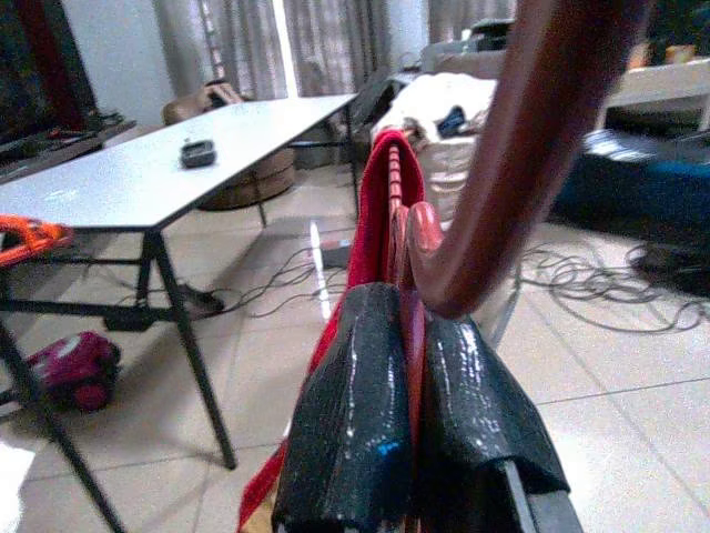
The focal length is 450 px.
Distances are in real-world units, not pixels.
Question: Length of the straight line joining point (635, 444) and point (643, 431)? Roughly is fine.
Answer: ~5 centimetres

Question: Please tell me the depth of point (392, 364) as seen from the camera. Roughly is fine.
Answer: ~6 centimetres

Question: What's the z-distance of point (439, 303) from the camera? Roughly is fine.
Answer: ~6 centimetres

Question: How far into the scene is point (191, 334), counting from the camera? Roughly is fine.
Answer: ~90 centimetres

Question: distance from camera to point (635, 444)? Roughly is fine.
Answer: ~102 centimetres

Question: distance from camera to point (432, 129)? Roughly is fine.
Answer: ~104 centimetres

